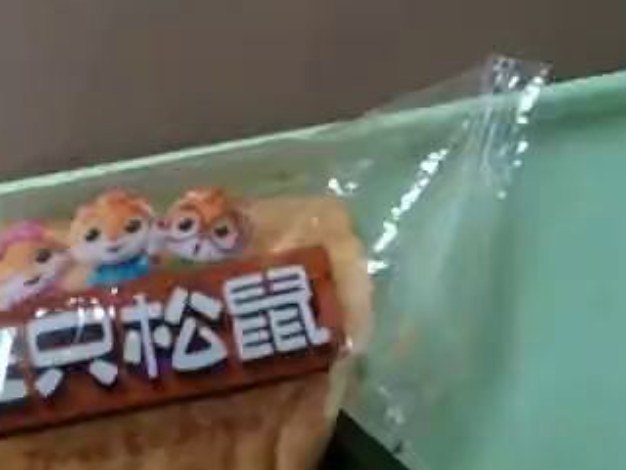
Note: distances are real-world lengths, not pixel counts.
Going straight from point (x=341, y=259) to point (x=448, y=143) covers 5.1 cm.
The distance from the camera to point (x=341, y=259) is 11.9 cm.
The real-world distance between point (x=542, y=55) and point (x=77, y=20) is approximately 9.8 cm.
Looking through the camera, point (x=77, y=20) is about 15.0 cm away.
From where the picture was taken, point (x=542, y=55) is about 16.5 cm away.
